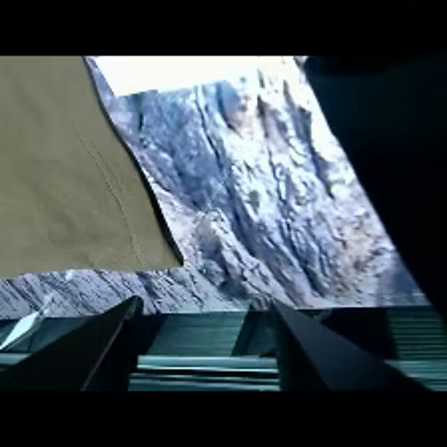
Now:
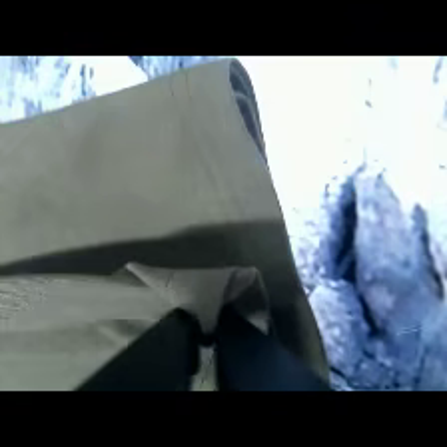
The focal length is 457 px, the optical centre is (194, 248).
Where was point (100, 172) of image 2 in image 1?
out of view
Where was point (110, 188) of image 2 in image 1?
out of view
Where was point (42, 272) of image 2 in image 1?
out of view
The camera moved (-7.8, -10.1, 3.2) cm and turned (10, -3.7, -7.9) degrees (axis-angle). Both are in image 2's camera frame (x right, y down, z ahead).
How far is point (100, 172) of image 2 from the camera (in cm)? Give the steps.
Match in image 1: out of view, so can't triangulate
Depth by eye ≈ 22.8 cm
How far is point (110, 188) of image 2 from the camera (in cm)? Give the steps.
Match in image 1: out of view, so can't triangulate
Depth by eye ≈ 22.9 cm
